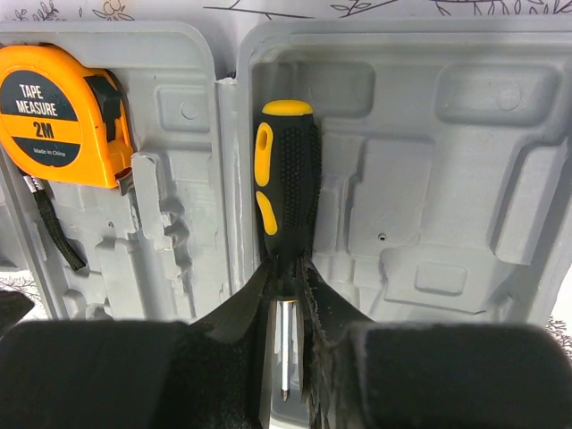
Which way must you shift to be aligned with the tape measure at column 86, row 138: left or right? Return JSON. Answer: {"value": "left"}
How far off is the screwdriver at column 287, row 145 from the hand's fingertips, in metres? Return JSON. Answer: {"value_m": 0.052}
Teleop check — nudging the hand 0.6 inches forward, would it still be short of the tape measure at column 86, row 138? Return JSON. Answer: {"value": true}
